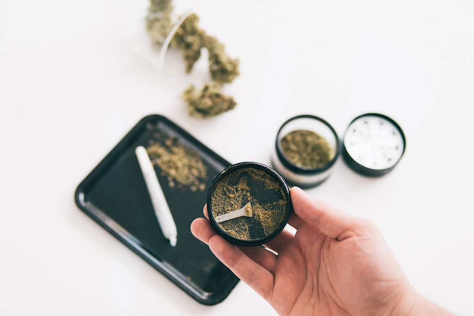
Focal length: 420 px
What size is the white rolling paper joint along its longest edge in centimetres? Roughly is fine. Don't use digits.
=> Ten centimetres
With the gripper opened to 3 centimetres, will the white rolling paper joint fit between the fingers? Reply YES or NO.
=> YES
